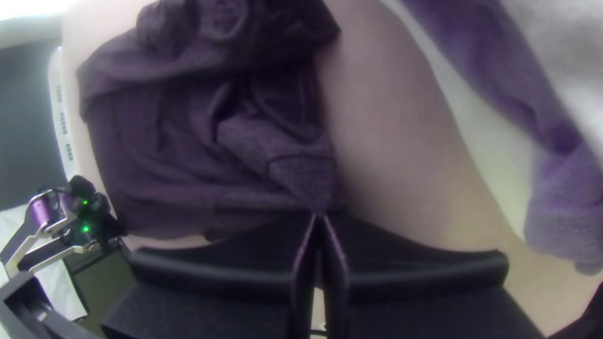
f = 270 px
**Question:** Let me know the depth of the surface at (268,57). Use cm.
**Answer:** The camera is 16.3 cm from the surface at (268,57).

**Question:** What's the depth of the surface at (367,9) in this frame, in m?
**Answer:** About 0.156 m.

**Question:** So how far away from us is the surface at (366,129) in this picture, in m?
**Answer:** Approximately 0.190 m.

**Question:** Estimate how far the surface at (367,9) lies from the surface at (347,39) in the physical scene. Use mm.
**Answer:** About 27 mm, straight-line.

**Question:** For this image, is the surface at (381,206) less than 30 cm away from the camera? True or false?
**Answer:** true

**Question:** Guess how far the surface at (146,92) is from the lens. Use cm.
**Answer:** 26.7 cm or so.

